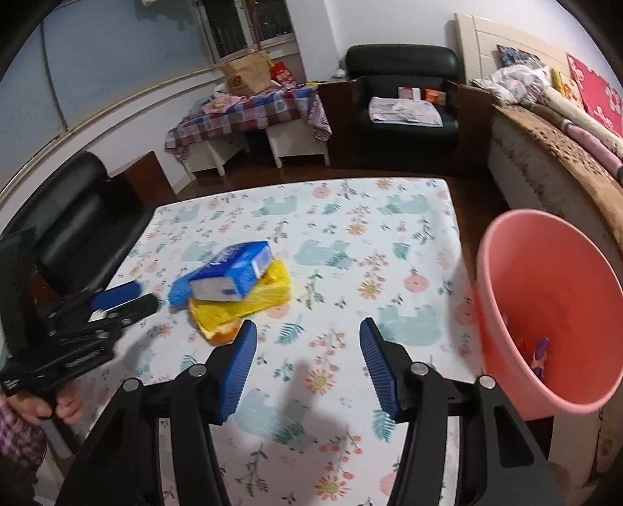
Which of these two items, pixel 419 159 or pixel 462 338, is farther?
pixel 419 159

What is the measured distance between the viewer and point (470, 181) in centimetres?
106.3

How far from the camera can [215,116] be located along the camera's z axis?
129.0 cm

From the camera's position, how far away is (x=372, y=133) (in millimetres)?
1057

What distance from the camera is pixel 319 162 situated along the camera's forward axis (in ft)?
4.89

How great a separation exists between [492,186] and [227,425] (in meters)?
1.50

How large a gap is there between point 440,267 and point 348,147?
3.977ft

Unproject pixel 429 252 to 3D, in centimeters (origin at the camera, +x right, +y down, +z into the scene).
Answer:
(12.1, -1.2, 22.0)

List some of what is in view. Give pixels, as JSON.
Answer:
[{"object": "pink bin", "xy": [545, 311]}, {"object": "black chair", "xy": [78, 222]}]

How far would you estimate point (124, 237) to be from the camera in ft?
2.55

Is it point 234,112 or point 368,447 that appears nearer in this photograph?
point 368,447

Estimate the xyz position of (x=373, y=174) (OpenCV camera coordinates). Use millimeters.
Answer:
(359, -504, 1245)

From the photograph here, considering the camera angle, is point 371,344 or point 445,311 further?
point 445,311

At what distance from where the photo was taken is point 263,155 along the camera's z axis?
1.80 metres

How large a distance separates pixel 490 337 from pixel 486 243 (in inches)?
3.23

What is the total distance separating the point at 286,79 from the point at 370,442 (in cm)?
214.9

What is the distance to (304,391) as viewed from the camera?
16.1cm

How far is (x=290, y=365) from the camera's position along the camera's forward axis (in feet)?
0.58
